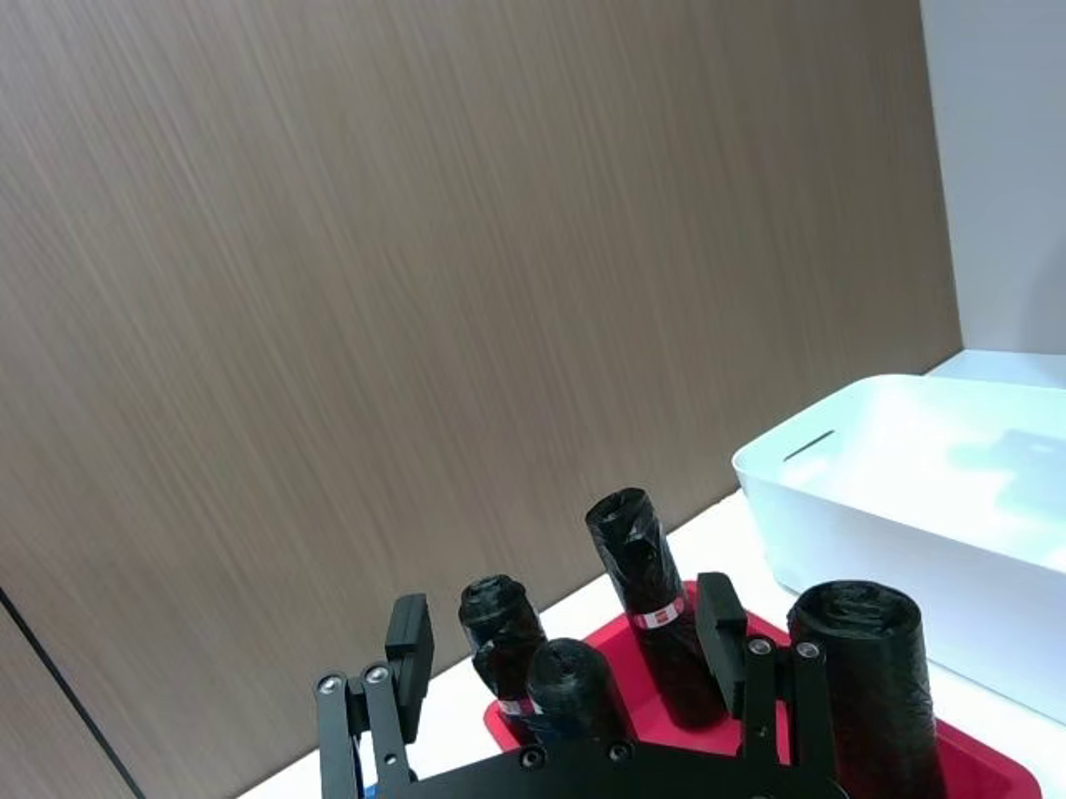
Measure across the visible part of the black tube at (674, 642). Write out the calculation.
Physical span ≈ 16.2 cm
Endpoints: (610, 494), (709, 723)
Apparent span = √((709 - 610)² + (723 - 494)²) = 249 px
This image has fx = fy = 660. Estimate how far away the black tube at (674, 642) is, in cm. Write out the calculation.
Distance = focal length × physical span / apparent span = 660 × 16.2 / 249 = 42.9 cm
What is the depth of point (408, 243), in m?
0.52
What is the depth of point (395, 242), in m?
0.52
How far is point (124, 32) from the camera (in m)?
0.42
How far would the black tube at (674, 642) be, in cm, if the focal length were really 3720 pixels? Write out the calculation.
Distance = focal length × physical span / apparent span = 3720 × 16.2 / 249 = 242.0 cm
